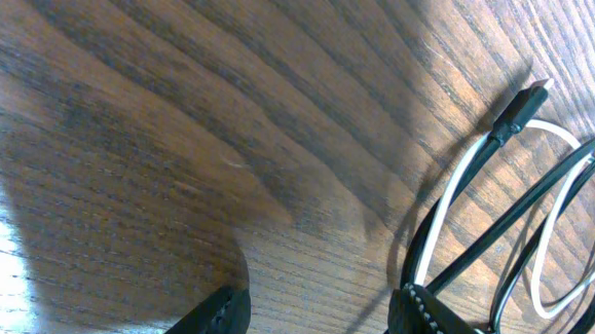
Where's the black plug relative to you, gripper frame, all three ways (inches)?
2.9 in right, 1.8 in up, 2.0 in forward
